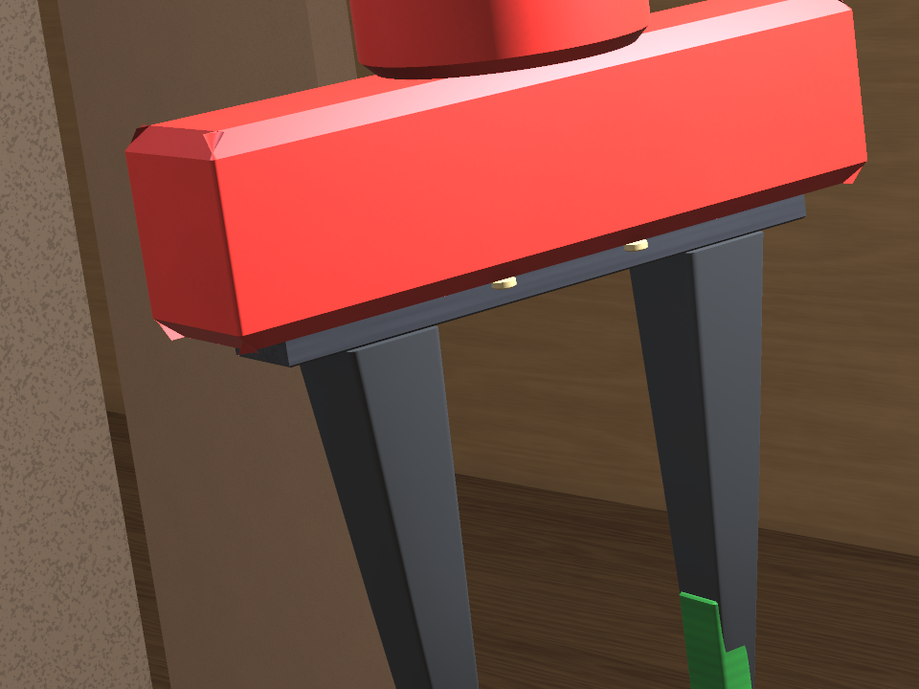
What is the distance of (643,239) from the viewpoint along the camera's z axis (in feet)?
1.773

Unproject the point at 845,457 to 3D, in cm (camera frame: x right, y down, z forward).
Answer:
(52.4, 15.4, 356.4)

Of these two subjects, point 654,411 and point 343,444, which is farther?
point 654,411

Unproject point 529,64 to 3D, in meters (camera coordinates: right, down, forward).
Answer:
(0.013, -0.054, 0.504)

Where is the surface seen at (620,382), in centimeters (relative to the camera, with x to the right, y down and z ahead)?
(23.7, 5.6, 386.6)

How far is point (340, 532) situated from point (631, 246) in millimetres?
2273

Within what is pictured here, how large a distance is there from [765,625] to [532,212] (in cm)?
285.6

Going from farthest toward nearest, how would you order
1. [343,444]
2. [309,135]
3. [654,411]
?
[654,411] > [343,444] > [309,135]

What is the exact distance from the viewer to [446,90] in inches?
19.90

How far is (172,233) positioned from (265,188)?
0.023 metres

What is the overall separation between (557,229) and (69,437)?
5.171 feet

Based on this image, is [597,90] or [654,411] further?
[654,411]

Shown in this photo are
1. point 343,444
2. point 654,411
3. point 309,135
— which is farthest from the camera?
point 654,411

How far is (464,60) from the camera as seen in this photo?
0.502 metres

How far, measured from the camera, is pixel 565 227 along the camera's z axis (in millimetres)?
523

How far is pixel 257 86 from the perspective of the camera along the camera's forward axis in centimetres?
270.8

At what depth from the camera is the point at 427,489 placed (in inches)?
20.44

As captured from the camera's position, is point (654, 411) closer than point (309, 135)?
No

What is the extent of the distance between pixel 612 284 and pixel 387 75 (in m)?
3.320

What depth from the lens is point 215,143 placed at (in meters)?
0.477

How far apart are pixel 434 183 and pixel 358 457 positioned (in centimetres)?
5.7

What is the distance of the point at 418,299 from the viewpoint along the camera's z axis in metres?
0.508

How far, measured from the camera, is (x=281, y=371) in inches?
110.16
